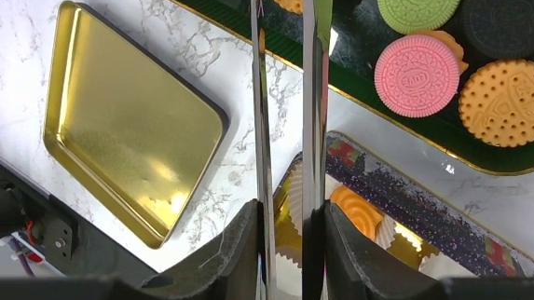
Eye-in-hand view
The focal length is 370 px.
If a pointer landed on the orange swirl cookie at (363, 214) when it was meant for the round orange cookie at (510, 100), which direction would correct it, left or right? right
Counting pixel columns from the left edge, does the round orange cookie at (510, 100) sit in a lower-numbered column than the orange swirl cookie at (363, 214)? no
